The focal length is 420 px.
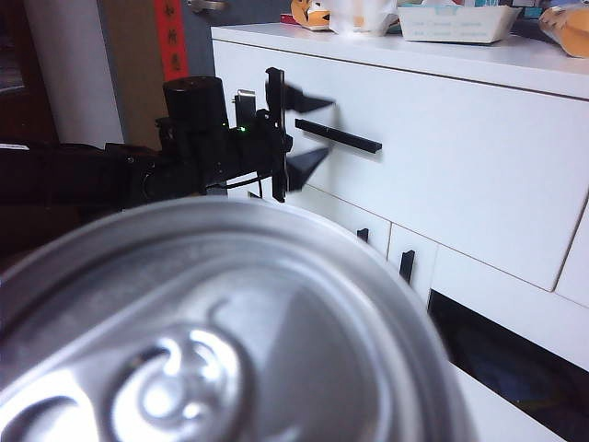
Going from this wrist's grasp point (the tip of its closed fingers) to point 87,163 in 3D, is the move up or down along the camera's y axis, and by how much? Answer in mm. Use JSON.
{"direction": "up", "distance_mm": 86}

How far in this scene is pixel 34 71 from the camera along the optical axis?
1.89 metres

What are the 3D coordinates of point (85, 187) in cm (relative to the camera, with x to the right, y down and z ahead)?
(-18.6, -2.8, 36.5)

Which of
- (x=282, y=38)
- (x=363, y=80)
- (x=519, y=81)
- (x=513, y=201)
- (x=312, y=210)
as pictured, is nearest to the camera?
(x=519, y=81)

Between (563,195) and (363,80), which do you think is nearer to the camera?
(563,195)

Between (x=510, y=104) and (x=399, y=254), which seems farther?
(x=399, y=254)

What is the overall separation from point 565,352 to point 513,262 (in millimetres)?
106

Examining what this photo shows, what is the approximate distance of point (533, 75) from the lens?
1.242ft

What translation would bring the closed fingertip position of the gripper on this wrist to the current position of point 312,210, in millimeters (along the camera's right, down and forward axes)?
(29, -52, 586)

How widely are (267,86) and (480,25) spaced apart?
0.26 metres

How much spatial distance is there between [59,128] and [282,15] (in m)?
1.77

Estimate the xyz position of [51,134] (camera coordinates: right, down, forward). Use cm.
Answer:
(-118.5, -40.6, 201.1)

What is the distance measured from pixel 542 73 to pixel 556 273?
0.20 m

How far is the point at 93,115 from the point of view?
2027mm

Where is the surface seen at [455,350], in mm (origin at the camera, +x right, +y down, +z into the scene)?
(205, 172, 555)

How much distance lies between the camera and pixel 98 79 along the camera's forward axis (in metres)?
1.90

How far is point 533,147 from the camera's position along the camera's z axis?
0.40 m

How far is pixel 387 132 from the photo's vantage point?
518mm

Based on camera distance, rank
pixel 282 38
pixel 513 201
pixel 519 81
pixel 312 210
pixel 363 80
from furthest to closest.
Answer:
pixel 312 210, pixel 282 38, pixel 363 80, pixel 513 201, pixel 519 81

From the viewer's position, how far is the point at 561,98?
1.206 ft

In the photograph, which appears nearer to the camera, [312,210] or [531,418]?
[531,418]

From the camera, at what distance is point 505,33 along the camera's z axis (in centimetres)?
53.1

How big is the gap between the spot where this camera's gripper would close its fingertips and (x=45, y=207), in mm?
322

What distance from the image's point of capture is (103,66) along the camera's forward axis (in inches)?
72.90

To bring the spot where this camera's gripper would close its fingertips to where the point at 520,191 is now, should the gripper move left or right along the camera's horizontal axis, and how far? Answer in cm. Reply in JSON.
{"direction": "right", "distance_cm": 23.0}

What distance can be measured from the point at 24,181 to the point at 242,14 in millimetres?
1198

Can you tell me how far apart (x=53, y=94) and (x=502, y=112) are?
2.18 metres
